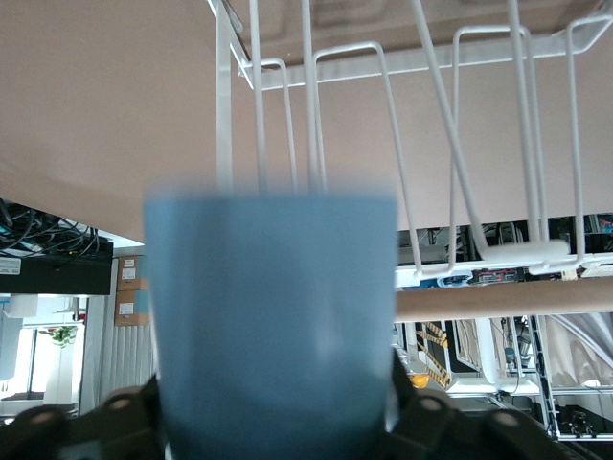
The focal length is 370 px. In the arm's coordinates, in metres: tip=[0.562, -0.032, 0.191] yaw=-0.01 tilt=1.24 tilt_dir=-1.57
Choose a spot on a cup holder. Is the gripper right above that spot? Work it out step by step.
Cup holder: at (497, 254)
Going straight down, the gripper lands at: (276, 9)
Error right in the picture ≈ 0.074 m
Error up in the picture ≈ 0.054 m (measured parallel to the ground, though from here the point appears below the landing spot)
Picture right, in the arm's axes = (cos(yaw), sin(yaw)) = (cos(-0.01), sin(-0.01)) = (1.000, -0.010)
Picture up, in the arm's axes = (-sin(yaw), cos(yaw)) = (0.010, 1.000)
Move = error right · picture right + error up · picture up = 0.074 · (1.000, -0.010) + 0.054 · (0.010, 1.000) = (0.075, 0.053) m
Goal = tip + move = (0.562, -0.032) + (0.075, 0.053) = (0.637, 0.021) m
Distance to move = √(0.075² + 0.053²) = 0.092 m
Lined up (within 0.02 m)? 0.092 ≥ 0.02, so no
